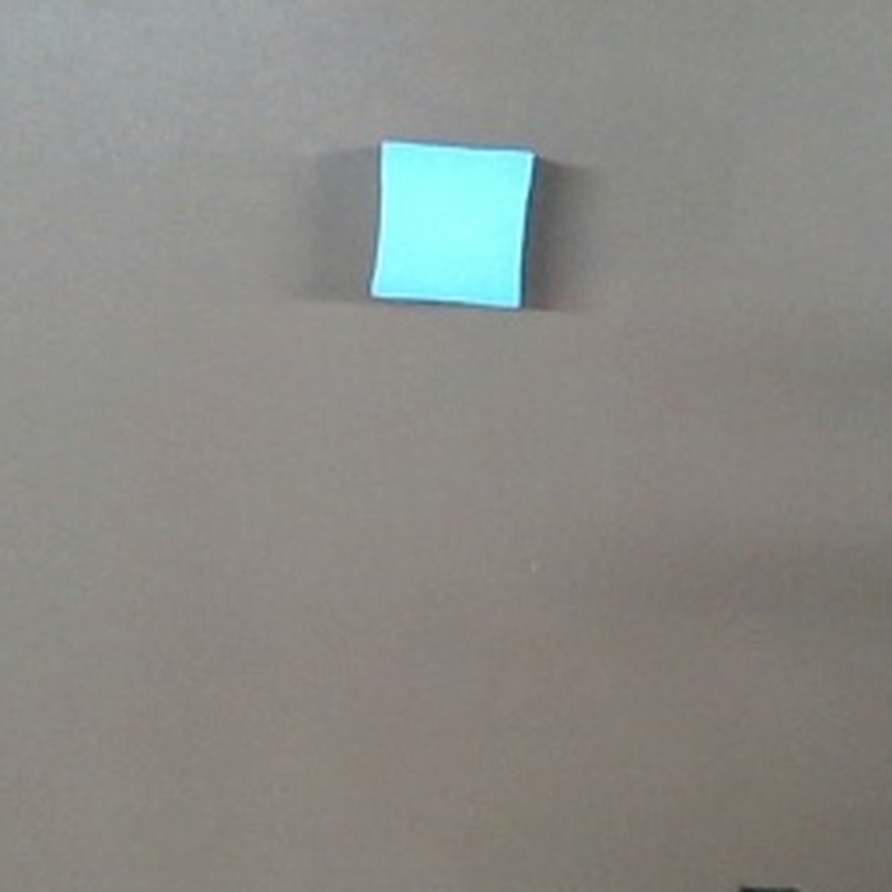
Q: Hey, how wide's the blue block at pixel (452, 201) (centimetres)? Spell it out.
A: six centimetres
